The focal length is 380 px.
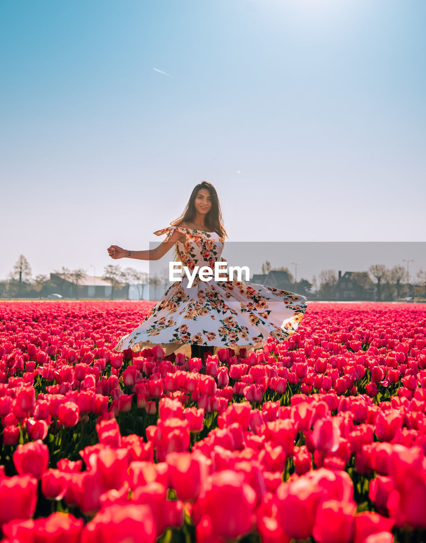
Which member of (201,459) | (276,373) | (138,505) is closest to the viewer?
(138,505)

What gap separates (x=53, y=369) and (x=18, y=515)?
2218 mm

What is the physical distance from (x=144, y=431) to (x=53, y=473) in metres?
1.04

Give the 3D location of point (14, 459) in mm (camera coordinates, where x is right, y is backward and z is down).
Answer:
(-683, -1292, 645)

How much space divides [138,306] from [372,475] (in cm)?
1530

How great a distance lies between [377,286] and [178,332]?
76.4m

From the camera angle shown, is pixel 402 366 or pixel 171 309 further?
pixel 171 309

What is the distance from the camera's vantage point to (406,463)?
1099mm

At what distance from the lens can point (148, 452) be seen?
4.49ft

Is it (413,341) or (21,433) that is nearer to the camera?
(21,433)

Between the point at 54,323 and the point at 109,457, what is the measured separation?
7.01 metres

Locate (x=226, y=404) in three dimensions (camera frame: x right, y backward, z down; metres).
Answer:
(0.08, -2.26, 0.80)

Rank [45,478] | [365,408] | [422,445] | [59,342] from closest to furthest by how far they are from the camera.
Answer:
[45,478] → [422,445] → [365,408] → [59,342]

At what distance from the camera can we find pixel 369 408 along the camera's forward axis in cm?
200

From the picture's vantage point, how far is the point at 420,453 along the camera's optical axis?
1.45m

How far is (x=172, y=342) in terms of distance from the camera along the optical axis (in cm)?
446

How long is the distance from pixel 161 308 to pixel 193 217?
1.49m

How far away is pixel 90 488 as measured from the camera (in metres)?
1.08

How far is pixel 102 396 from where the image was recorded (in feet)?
7.35

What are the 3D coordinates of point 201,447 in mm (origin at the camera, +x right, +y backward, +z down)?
(-41, -1377, 644)

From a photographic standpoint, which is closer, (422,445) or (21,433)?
(422,445)

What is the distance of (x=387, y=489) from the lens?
118 cm

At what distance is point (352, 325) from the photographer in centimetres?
778
